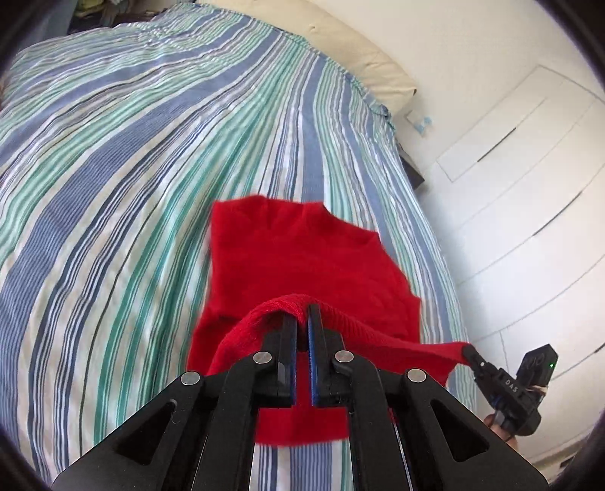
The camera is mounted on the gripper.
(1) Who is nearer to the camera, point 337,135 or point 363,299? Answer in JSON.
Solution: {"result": "point 363,299"}
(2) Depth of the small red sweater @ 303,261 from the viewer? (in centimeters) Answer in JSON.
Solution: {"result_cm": 30.6}
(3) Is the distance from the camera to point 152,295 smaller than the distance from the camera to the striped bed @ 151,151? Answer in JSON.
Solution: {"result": true}
